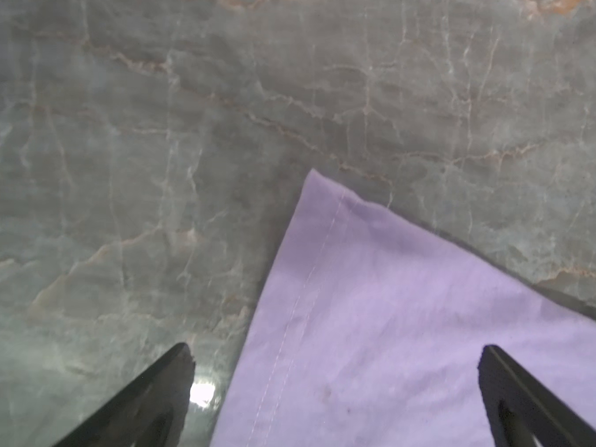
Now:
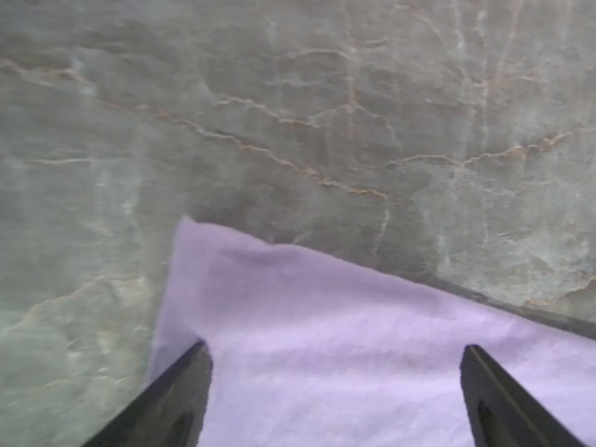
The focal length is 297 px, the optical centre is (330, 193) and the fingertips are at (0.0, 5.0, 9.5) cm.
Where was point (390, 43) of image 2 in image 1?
[398, 66]
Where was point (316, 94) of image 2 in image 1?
[341, 98]
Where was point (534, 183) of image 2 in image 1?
[509, 183]
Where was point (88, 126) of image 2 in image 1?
[170, 106]
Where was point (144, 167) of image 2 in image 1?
[206, 141]
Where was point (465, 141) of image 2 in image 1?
[454, 144]
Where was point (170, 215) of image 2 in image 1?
[221, 181]
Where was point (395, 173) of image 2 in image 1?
[398, 164]
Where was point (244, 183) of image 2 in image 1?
[280, 161]
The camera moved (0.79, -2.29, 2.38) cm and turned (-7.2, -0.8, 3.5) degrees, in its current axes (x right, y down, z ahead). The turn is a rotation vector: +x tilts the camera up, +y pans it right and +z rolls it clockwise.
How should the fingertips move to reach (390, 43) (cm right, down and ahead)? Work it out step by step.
In image 1: (398, 66)
Lens distortion: small
Without the rotation = (398, 66) rotated by (7.2, 0.8, -3.5) degrees = (397, 14)
Parallax in y = 14 - 43 = -29 px
Pixels from centre = 14 - 193 = -179 px
Depth = (focal length * move down - pixels from centre * move ahead) / parallax = (297 * (-2.29) - (-179) * 2.38) / (-29) = (-680.13 - (-426.02)) / (-29) = -254.11 / (-29) = 8.8 cm
Right of the camera: about 1.8 cm
Down from the camera: about -4.1 cm
Offset = (right, down, depth) - fingertips = (1.8, -4.1, 8.8) - (0.0, 5.0, 9.5) = (1.8, -9.1, -0.7) cm
If I closed now, would that point be between the fingertips? no
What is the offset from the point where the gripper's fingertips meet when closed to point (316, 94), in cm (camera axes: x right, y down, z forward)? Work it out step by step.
In image 1: (341, 98)
Lens distortion: small
Without the rotation = (341, 98) rotated by (7.2, 0.8, -3.5) degrees = (339, 54)
Parallax in y = 54 - 94 = -40 px
Pixels from centre = 54 - 193 = -139 px
Depth = (focal length * move down - pixels from centre * move ahead) / parallax = (297 * (-2.29) - (-139) * 2.38) / (-40) = (-680.13 - (-330.82)) / (-40) = -349.31 / (-40) = 8.7 cm
Right of the camera: about -0.4 cm
Down from the camera: about -2.7 cm
Offset = (right, down, depth) - fingertips = (-0.4, -2.7, 8.7) - (0.0, 5.0, 9.5) = (-0.4, -7.7, -0.8) cm
If I closed now, would that point be between the fingertips? no
